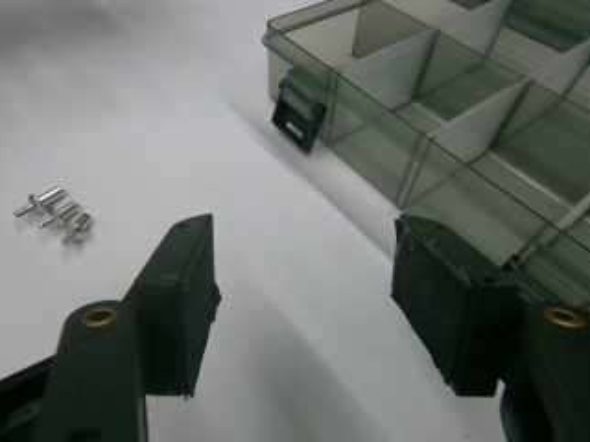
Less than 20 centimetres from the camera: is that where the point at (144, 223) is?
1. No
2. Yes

2

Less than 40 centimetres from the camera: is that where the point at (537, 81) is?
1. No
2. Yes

2

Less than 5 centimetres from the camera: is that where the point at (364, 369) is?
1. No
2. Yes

1

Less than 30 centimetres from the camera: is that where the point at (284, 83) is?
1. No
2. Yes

2

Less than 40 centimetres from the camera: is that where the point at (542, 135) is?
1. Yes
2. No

1

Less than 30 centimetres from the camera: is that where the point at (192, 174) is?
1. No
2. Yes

2

